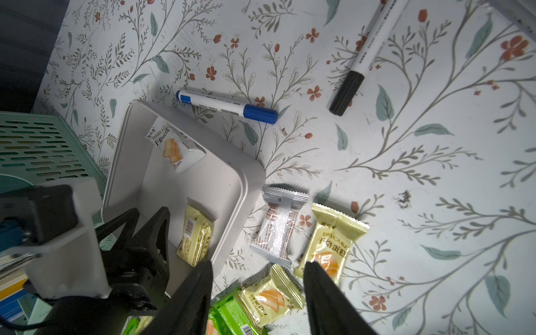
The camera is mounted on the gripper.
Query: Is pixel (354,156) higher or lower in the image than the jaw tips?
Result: higher
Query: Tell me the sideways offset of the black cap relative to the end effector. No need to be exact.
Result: right by 0.08 m
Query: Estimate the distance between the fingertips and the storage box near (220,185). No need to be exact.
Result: 0.17 m
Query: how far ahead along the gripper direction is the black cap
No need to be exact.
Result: 0.13 m
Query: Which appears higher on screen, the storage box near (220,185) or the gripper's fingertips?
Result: the storage box near (220,185)
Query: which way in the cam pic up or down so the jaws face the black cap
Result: up
